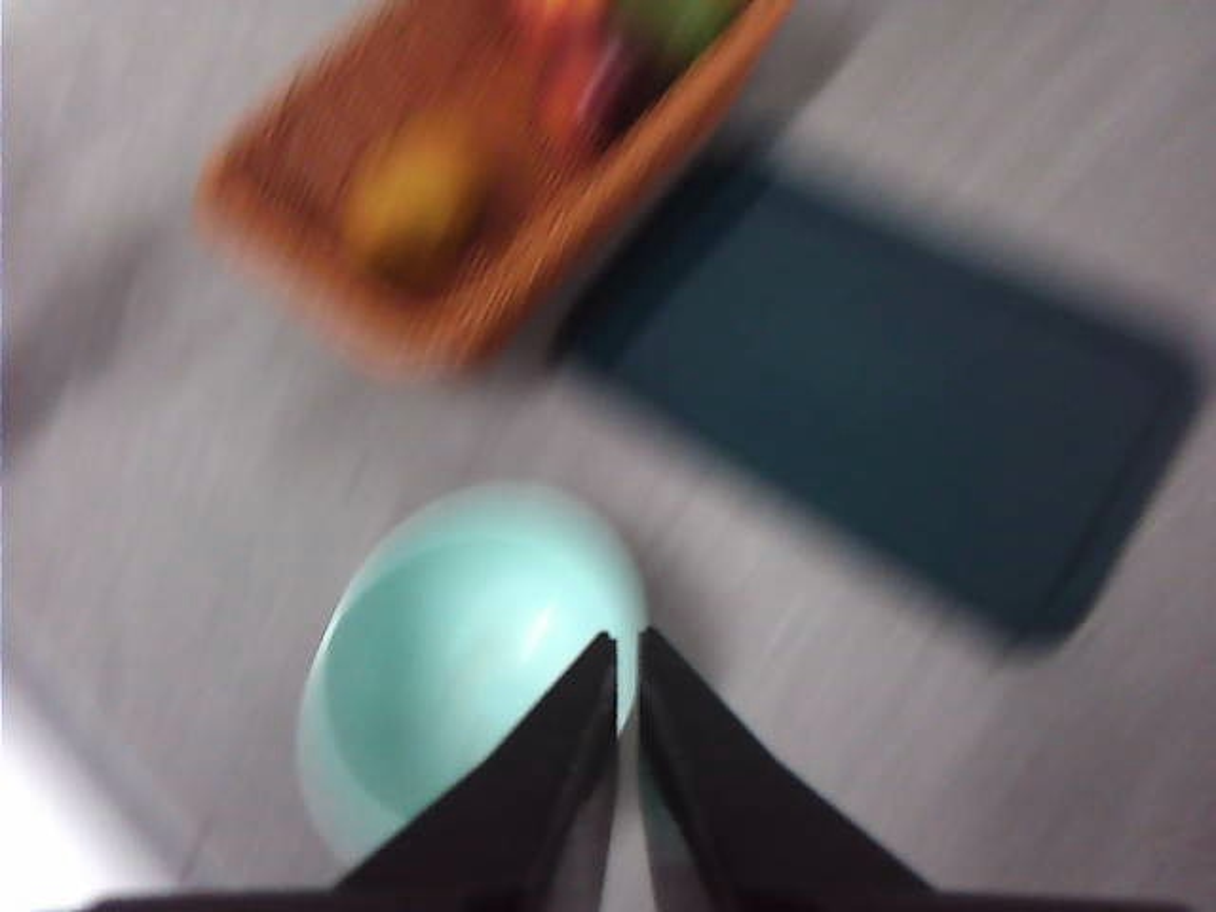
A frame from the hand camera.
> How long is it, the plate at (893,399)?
Based on the photo, the length of the plate at (893,399) is estimated at 27.1 cm.
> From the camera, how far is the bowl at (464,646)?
The bowl at (464,646) is at a depth of 36.6 cm.
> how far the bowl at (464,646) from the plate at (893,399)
As the crow flies, the bowl at (464,646) to the plate at (893,399) is 22.0 cm.
